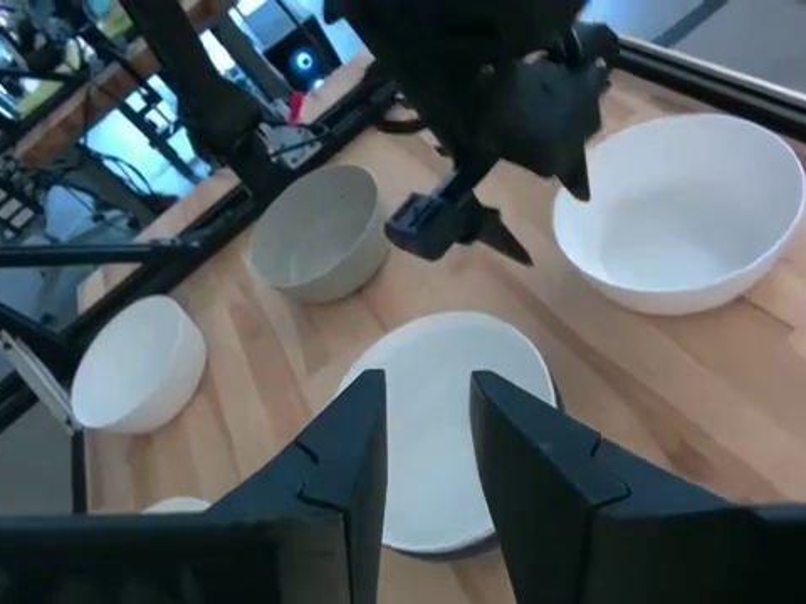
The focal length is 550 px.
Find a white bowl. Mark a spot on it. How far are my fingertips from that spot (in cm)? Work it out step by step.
Where the fingertips would meet: at (443, 392), depth ≈ 10.9 cm
White bowl: at (677, 237), depth ≈ 42.9 cm
Ahead = object depth − fingertip depth = 42.9 − 10.9 = 32.0 cm
Right of the fingertips ≈ 21.6 cm
Down from the fingertips ≈ -6.7 cm
Total distance = √(ahead² + right² + down²) = √(32.0² + 21.6² + (-6.7)²) = 39.2 cm
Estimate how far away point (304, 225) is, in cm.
63.7
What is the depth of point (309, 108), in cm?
80.8
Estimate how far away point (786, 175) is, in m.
0.358
